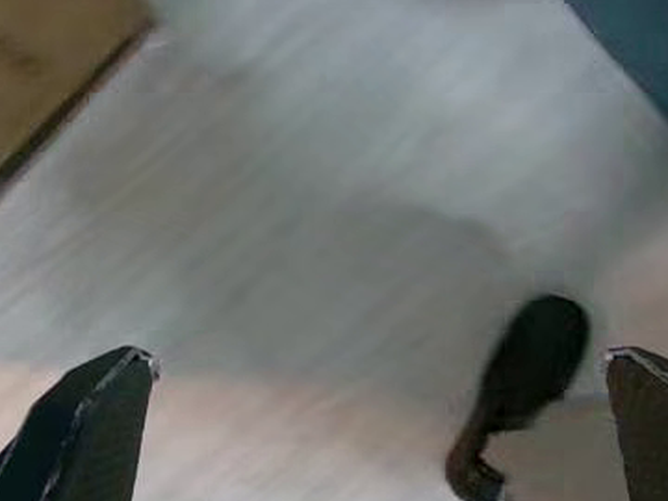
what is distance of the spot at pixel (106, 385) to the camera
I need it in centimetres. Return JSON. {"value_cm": 9.1}
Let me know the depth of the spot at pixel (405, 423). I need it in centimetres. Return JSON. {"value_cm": 61.6}
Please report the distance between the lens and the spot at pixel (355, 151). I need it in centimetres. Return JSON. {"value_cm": 61.9}
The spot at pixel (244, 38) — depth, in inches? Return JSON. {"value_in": 24.4}
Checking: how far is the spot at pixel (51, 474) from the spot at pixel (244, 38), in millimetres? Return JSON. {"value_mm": 578}
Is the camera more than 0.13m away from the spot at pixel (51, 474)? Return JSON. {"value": false}
